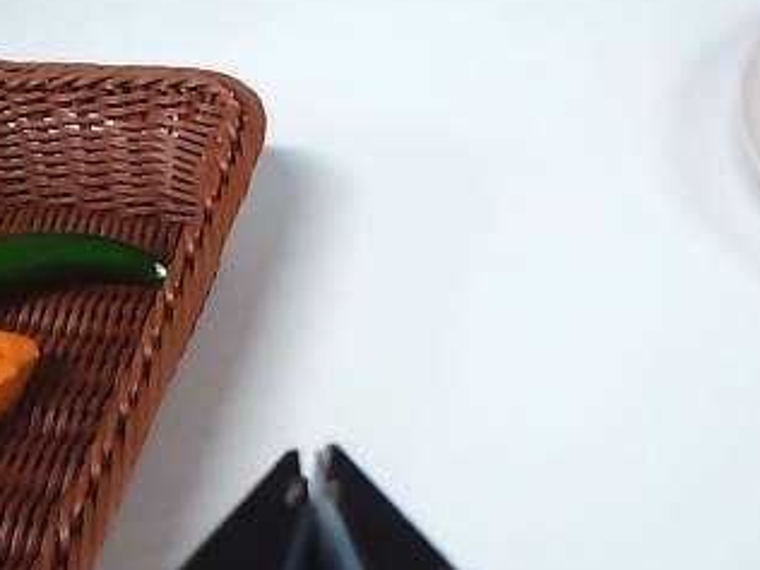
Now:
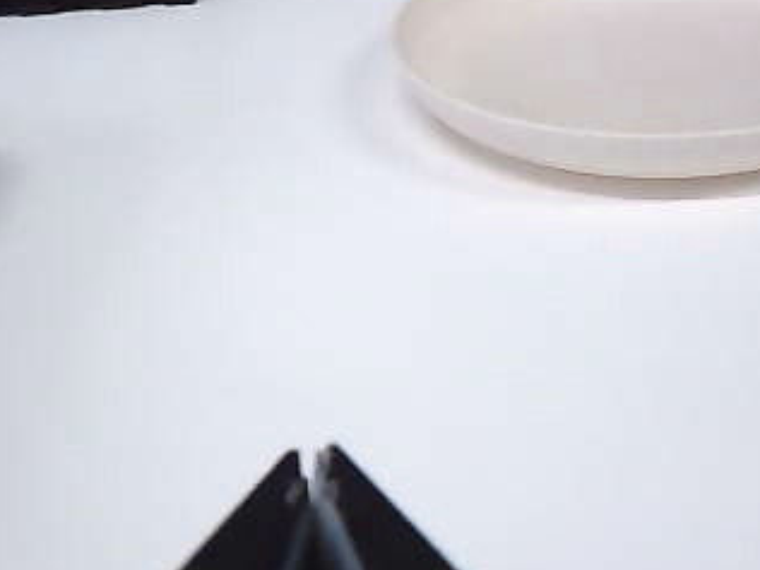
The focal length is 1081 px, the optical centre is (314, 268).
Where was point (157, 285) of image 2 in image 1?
[491, 363]
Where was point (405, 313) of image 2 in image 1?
[734, 450]
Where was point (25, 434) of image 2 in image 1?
hidden
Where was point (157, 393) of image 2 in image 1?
[499, 501]
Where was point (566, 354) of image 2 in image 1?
out of view
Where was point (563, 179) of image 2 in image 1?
out of view
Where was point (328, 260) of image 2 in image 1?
[656, 364]
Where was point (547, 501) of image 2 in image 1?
out of view
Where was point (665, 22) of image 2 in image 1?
out of view
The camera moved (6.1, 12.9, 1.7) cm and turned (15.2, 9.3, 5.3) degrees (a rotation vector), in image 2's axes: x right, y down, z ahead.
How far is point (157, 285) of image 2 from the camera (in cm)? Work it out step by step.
Match in image 1: (491, 363)
Lens distortion: small
Corrected for the turn = (491, 363) rotated by (-15.2, -9.3, -5.3) degrees = (340, 653)
Parallax in y = 653 - 285 = 368 px
Pixels from centre = 653 - 268 = 385 px
Depth = (focal length * move down - pixels from centre * move ahead) / parallax = (1081 * 12.9 - 385 * 1.7) / 368 = (13944.9 - 654.5) / 368 = 13290.4 / 368 = 36.1 cm
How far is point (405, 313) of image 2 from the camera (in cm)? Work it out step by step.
Match in image 1: (734, 450)
Lens distortion: small
Corrected for the turn = (734, 450) rotated by (-15.2, -9.3, -5.3) degrees = (595, 714)
Parallax in y = 714 - 313 = 401 px
Pixels from centre = 714 - 268 = 446 px
Depth = (focal length * move down - pixels from centre * move ahead) / parallax = (1081 * 12.9 - 446 * 1.7) / 401 = (13944.9 - 758.2) / 401 = 13186.7 / 401 = 32.9 cm
